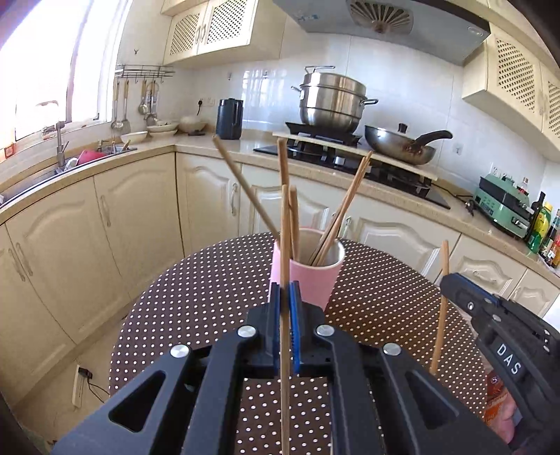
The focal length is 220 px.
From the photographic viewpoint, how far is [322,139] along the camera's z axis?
762 millimetres

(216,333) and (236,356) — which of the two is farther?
(216,333)

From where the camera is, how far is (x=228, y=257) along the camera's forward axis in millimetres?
375

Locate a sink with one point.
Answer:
(60,165)

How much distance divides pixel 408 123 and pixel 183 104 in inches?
60.81

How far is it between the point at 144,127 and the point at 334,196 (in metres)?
1.347

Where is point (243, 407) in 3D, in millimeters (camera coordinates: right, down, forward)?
(-40, 178, 166)

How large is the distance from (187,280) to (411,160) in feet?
2.598

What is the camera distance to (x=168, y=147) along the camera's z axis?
83.8cm

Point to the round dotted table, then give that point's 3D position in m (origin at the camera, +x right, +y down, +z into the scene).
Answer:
(210, 298), at (-0.104, 0.092, 0.291)

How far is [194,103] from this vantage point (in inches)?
54.49

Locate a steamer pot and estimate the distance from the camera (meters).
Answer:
(331, 100), 0.701 meters

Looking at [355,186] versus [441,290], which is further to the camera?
[355,186]

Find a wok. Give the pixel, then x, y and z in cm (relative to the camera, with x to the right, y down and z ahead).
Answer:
(403, 144), at (42.3, -31.6, 62.1)

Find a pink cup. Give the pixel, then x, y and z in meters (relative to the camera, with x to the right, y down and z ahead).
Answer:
[308, 273], at (0.027, 0.039, 0.214)

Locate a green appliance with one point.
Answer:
(504,203)

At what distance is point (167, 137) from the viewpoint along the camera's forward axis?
43.32 inches

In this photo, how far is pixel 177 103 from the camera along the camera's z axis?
126.0cm

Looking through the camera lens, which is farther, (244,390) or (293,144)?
(293,144)

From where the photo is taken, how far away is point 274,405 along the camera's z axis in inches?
6.80

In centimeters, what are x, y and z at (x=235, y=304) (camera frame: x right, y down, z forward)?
(-6.6, 10.0, 28.9)

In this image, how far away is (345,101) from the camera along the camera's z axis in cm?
69.6

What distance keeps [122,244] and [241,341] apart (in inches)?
39.12
